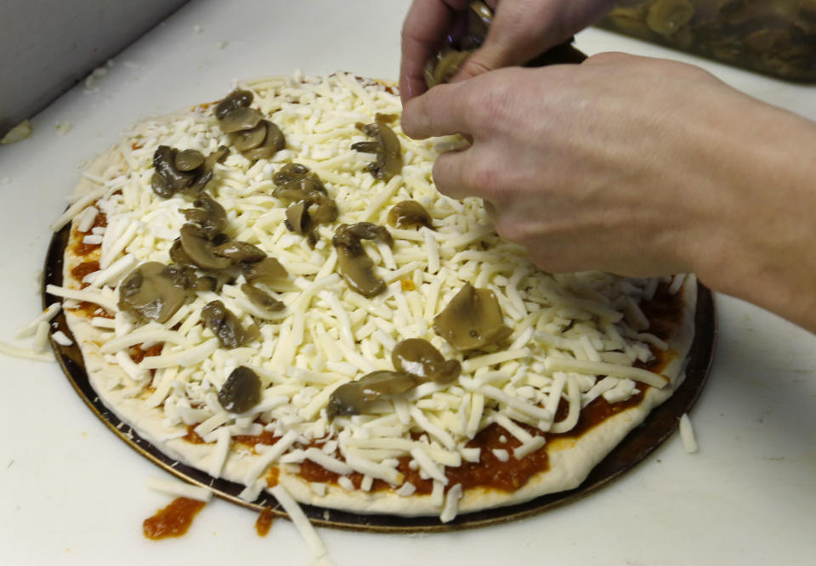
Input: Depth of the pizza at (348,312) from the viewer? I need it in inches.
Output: Somewhere near 19.9 inches.
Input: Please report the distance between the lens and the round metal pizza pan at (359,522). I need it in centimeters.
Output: Depth: 46.2 centimeters.
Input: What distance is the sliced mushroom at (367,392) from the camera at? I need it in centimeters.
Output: That's 46.4 centimeters.
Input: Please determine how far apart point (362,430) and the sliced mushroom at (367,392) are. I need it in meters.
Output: Roughly 0.018 meters.
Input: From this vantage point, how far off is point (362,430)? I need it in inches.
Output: I'd estimate 18.2 inches.
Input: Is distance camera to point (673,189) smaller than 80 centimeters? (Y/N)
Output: Y
